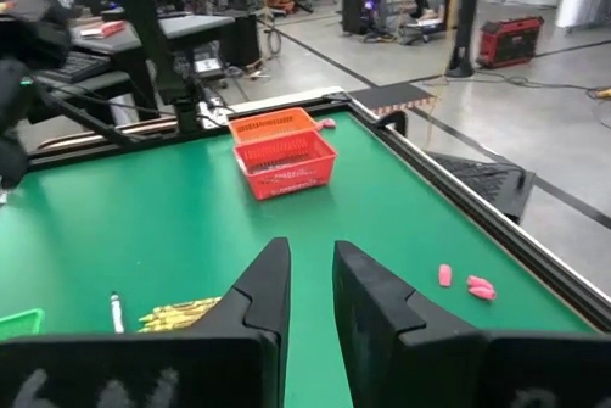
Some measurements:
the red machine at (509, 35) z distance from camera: 3.31 metres.
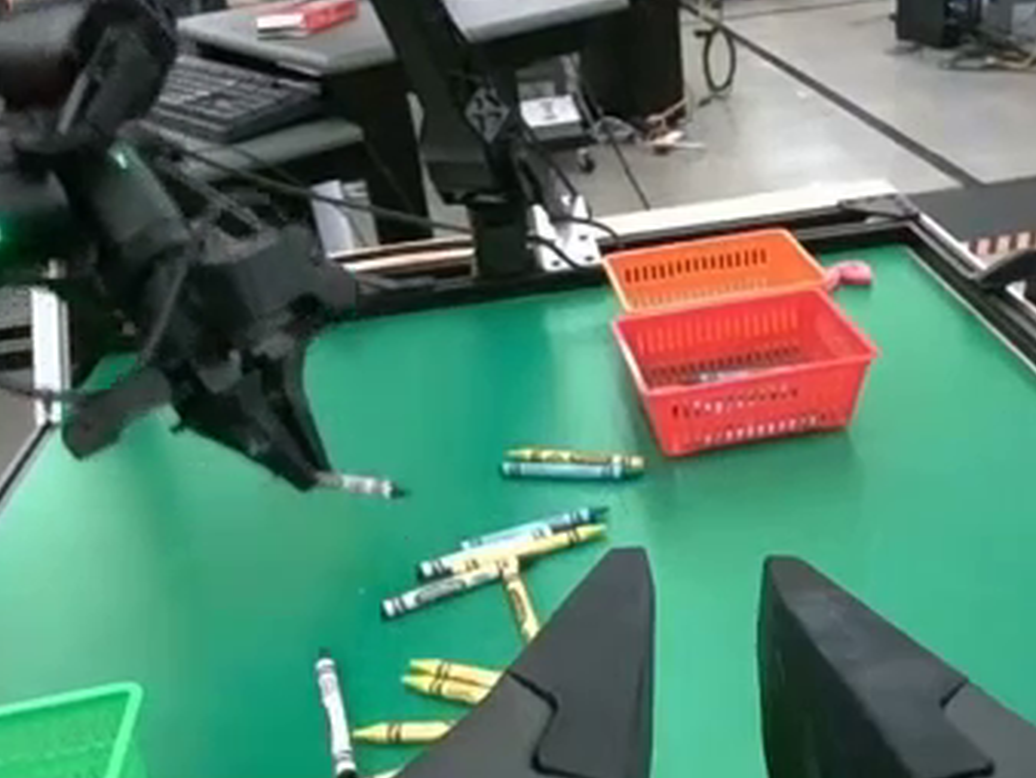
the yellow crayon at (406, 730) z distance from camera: 0.46 metres.
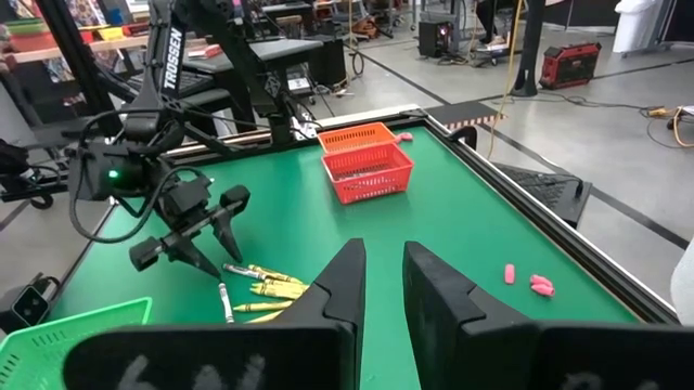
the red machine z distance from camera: 3.28 metres.
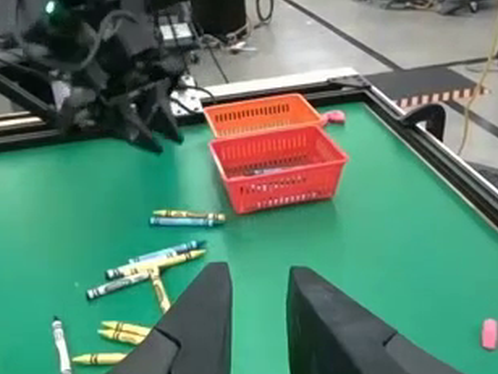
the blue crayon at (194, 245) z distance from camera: 0.59 metres.
